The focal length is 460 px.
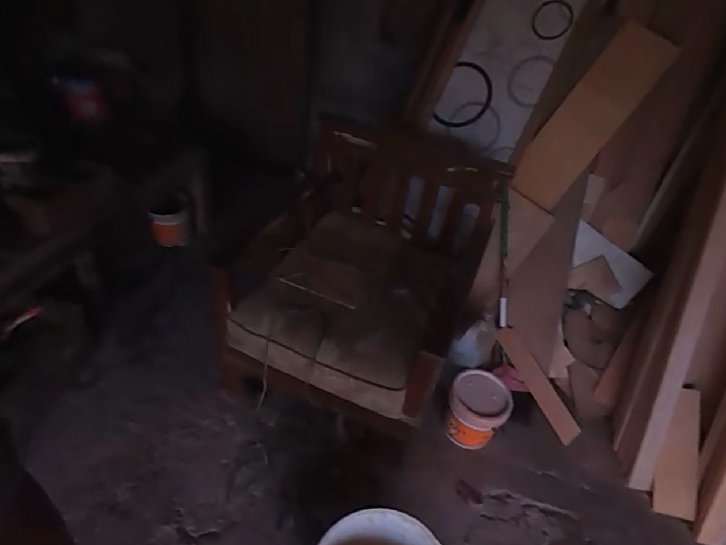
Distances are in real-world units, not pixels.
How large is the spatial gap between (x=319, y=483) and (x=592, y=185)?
4.715 ft

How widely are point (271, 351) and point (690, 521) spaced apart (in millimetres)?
1368

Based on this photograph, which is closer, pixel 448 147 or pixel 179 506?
pixel 179 506

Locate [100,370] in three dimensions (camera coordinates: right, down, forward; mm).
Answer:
(-874, 325, 1526)

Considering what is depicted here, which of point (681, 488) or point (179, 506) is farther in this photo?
point (681, 488)

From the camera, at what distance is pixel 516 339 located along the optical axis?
1724mm

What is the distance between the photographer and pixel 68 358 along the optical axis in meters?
1.518

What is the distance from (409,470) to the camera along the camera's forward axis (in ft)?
4.591

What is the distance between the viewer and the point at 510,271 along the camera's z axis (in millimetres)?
1701

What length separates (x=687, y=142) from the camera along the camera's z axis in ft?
5.342

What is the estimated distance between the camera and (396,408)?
120.9 cm

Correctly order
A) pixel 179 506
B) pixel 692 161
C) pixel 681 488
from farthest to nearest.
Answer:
pixel 692 161, pixel 681 488, pixel 179 506

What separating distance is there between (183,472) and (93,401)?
0.382 m

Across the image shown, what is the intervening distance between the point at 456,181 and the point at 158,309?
1.151 m

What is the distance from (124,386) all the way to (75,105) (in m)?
1.011

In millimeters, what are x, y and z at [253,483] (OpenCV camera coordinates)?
(-322, 621, 1348)

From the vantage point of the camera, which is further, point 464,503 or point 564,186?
point 564,186

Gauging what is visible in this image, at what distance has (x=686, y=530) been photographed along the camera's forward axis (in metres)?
1.396

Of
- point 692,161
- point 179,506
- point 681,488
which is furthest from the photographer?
point 692,161

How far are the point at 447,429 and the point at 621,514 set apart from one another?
0.582 metres

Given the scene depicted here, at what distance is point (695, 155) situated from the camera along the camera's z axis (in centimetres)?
161.1

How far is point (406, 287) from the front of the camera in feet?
4.562

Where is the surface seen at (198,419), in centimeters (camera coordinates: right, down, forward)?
(-53.6, 47.9, 149.3)
